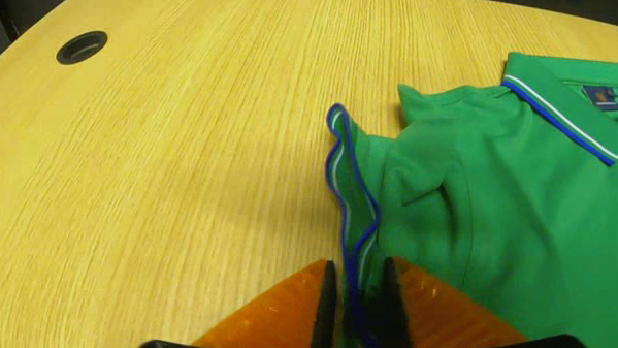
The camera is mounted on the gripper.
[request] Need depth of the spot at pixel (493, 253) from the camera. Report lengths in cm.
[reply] About 13.5 centimeters from the camera.
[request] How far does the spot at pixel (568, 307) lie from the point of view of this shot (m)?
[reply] The depth is 0.111 meters.
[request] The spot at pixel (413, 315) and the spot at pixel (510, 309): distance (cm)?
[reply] I'd say 6.8 centimeters.
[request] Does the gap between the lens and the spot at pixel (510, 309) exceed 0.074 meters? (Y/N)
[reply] Y
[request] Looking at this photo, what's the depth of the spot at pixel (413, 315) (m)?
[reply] About 0.089 meters.
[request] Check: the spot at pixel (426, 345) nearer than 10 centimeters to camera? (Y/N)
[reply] Y
